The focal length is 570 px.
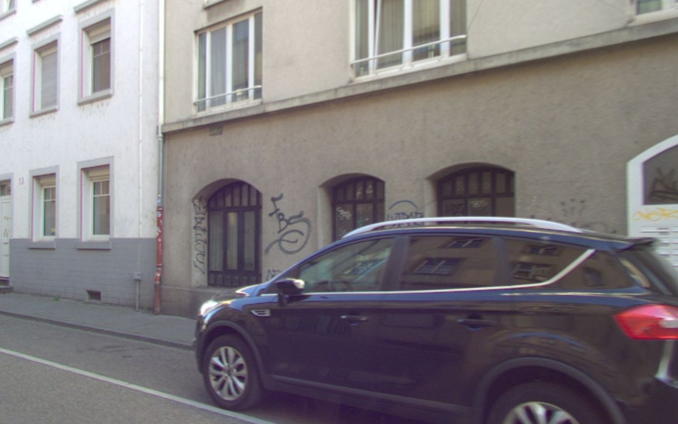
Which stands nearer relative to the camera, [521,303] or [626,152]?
[521,303]

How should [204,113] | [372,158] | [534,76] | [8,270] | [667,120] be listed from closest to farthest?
1. [667,120]
2. [534,76]
3. [372,158]
4. [204,113]
5. [8,270]

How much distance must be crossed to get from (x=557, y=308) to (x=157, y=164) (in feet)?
27.5

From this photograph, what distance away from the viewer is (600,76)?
6415 mm

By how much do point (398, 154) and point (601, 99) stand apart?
238cm

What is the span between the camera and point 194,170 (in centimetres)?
1002

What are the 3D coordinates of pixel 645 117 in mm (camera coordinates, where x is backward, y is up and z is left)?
(-6226, 915, -3040)

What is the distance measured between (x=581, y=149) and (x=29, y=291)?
1226cm

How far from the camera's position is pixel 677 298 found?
3503 millimetres

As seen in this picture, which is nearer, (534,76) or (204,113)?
(534,76)

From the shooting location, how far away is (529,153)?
22.5 feet

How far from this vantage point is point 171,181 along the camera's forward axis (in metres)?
10.4

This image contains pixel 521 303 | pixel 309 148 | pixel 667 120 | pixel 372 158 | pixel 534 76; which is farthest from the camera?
pixel 309 148

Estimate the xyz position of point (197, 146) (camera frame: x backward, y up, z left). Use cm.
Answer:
(-996, 114, 254)

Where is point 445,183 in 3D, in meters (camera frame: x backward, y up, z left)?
(-7.80, 0.37, -1.38)

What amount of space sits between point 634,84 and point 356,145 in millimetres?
3318

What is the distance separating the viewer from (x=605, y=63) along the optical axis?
6466mm

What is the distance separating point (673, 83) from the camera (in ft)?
20.1

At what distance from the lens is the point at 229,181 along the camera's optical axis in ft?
32.2

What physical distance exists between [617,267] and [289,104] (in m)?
5.92

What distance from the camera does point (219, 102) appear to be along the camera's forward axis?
32.5ft

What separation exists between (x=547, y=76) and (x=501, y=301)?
12.6 feet
